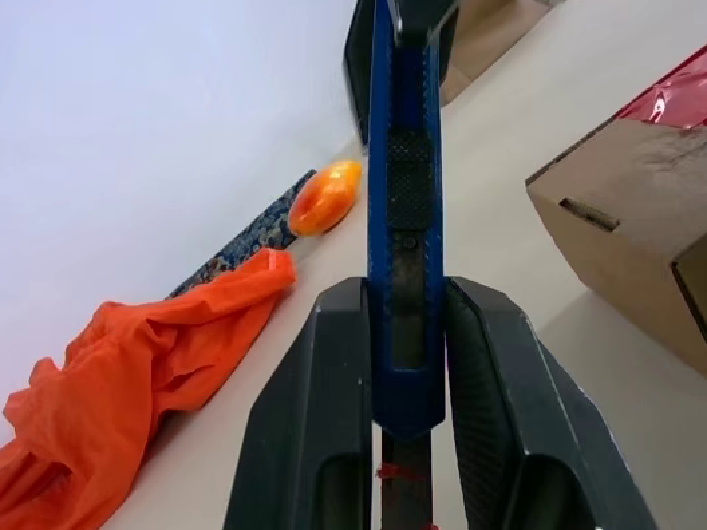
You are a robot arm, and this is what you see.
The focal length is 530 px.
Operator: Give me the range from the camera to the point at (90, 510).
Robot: 40.2 cm
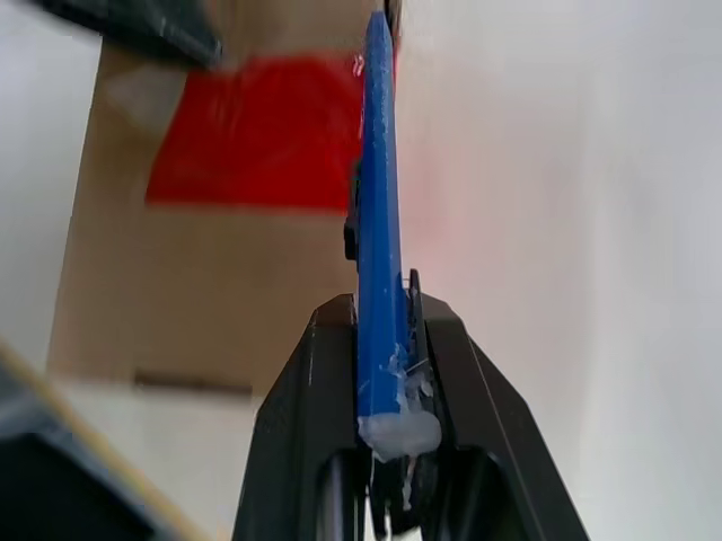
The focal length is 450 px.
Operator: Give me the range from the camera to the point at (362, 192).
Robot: 8.4 cm
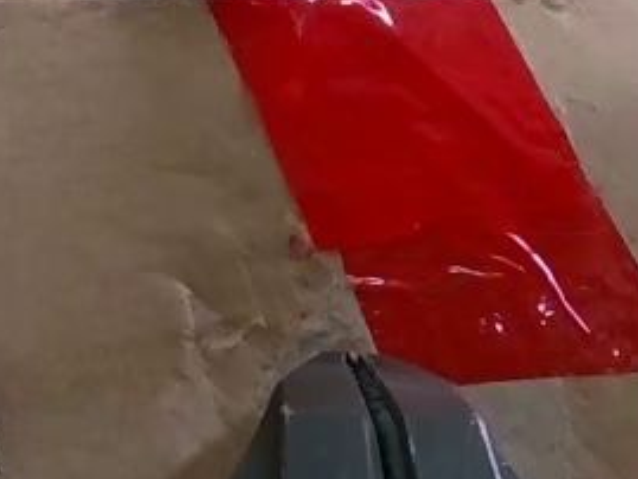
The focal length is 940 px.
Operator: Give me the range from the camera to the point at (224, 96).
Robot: 12.6 cm
